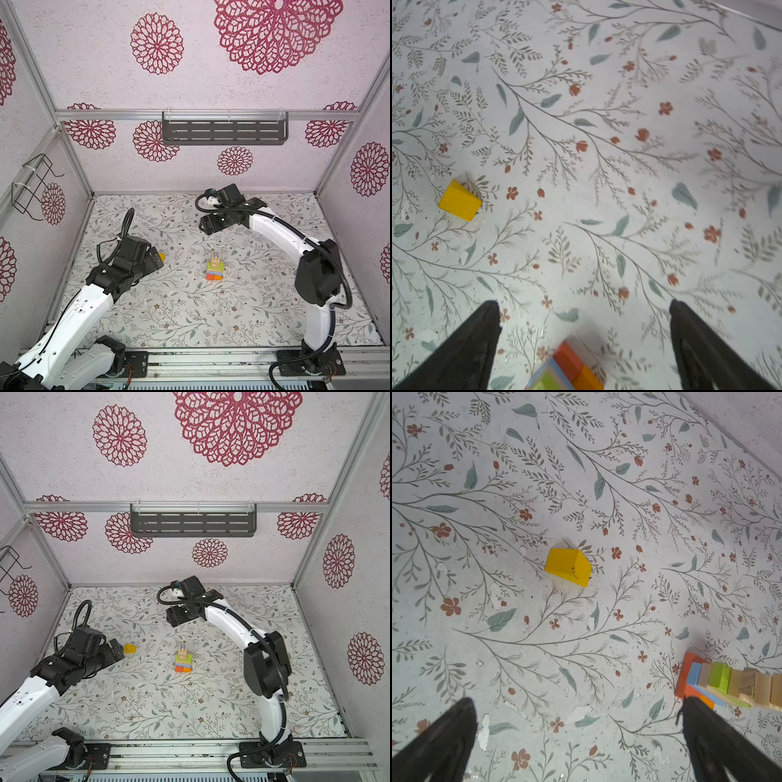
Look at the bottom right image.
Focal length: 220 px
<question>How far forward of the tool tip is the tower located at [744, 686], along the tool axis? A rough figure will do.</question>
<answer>approx. 0.11 metres</answer>
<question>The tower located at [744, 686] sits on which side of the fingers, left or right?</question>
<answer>right</answer>
